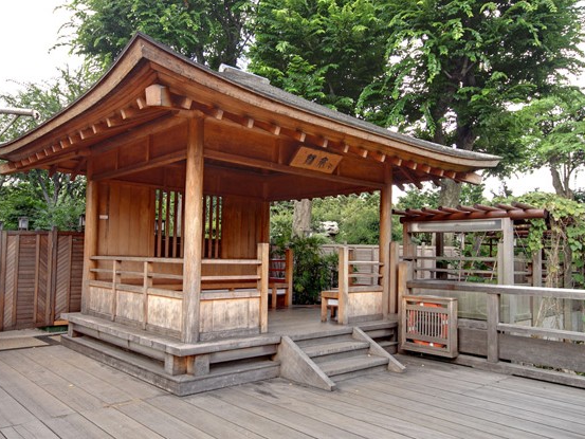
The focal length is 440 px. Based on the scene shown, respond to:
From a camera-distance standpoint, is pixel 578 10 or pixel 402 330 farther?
pixel 578 10

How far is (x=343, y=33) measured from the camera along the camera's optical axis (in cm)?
1248

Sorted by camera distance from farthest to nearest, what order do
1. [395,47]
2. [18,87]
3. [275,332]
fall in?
1. [18,87]
2. [395,47]
3. [275,332]

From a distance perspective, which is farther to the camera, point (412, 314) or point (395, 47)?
point (395, 47)

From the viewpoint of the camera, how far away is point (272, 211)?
20.4 m

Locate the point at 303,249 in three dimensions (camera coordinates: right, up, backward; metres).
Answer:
(0.22, -0.61, -9.01)

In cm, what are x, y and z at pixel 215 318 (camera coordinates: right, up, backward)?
(-76, -97, -424)

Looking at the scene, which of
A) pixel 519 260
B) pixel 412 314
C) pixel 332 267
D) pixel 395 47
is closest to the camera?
pixel 412 314

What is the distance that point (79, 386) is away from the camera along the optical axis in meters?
4.00

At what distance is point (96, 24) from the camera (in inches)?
517

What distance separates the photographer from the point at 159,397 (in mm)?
3772

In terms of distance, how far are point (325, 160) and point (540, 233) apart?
3.47 m

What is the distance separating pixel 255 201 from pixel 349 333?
321 centimetres

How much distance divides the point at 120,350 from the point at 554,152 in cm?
1861

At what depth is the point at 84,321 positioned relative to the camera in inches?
209

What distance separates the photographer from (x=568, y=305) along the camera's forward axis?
6.76 metres

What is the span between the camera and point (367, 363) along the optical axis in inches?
189

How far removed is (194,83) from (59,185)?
1114cm

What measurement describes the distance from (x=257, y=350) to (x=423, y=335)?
231 centimetres

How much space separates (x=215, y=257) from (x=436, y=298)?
11.5 ft

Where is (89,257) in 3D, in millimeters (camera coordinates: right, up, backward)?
(-2750, -515, -5822)

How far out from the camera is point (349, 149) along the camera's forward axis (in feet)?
16.8

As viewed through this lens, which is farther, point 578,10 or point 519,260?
point 578,10
